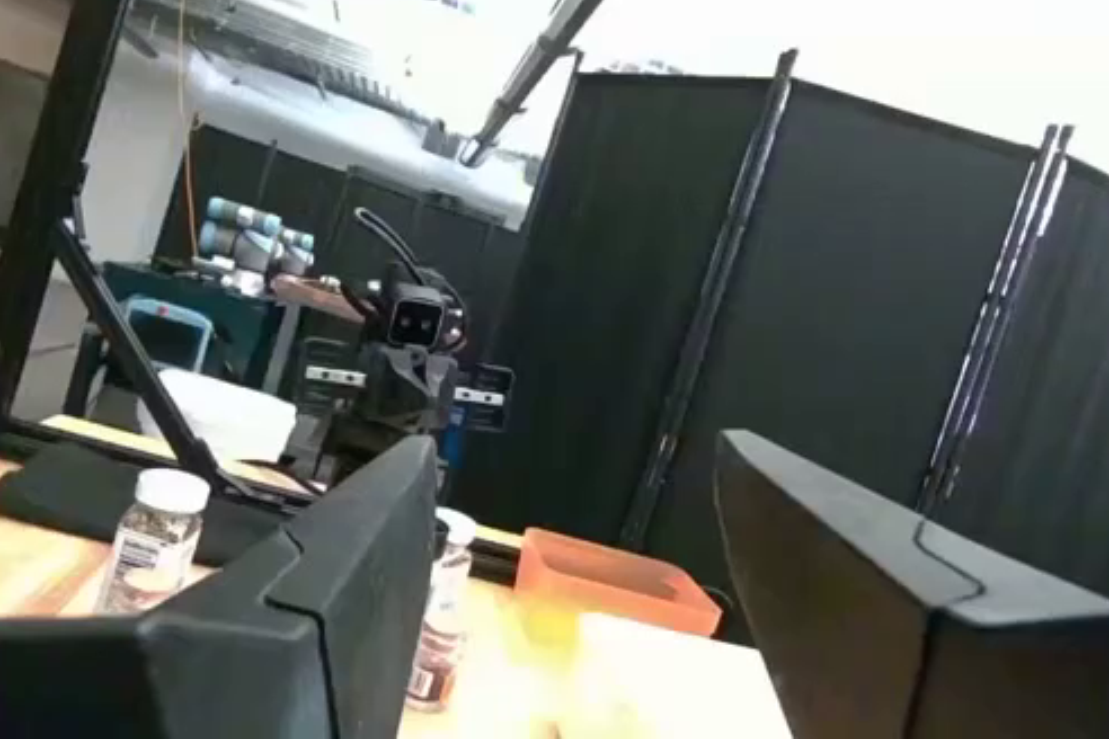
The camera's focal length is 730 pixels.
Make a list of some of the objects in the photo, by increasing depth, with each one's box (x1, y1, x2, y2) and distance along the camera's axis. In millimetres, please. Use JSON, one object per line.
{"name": "clear bottle with white cap", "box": [97, 469, 210, 613], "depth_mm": 457}
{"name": "orange plastic bin", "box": [514, 529, 721, 642], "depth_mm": 662}
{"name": "black partition panel", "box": [647, 83, 1035, 593], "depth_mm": 1435}
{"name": "black partition panel", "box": [453, 74, 766, 541], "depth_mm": 1595}

